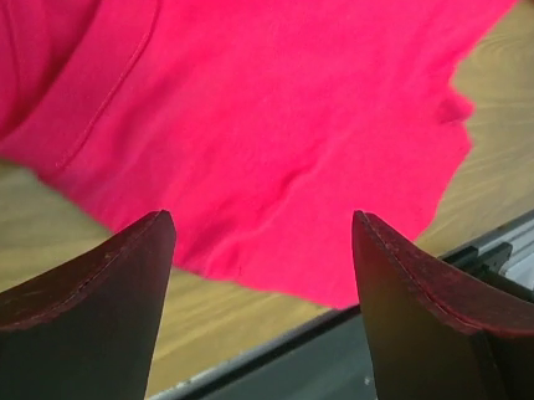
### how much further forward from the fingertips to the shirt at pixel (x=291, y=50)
102 millimetres

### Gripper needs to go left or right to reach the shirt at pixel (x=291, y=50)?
right

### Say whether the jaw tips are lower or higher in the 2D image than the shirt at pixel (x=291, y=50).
lower

